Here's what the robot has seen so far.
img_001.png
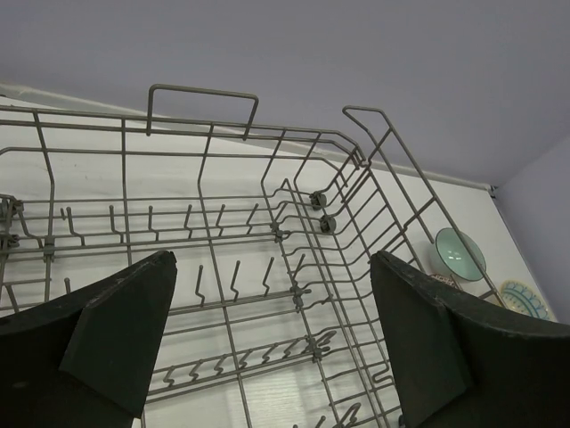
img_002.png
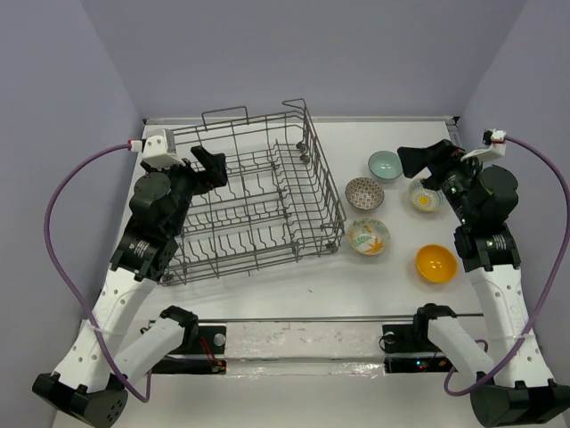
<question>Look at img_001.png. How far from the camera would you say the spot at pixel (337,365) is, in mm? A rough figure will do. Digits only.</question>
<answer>479</answer>
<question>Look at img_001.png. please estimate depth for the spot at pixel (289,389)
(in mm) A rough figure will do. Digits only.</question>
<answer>438</answer>
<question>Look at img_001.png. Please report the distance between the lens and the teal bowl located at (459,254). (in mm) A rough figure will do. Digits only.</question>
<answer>681</answer>
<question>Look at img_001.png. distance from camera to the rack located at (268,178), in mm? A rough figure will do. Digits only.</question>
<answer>636</answer>
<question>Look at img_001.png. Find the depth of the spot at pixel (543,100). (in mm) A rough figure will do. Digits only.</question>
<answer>710</answer>
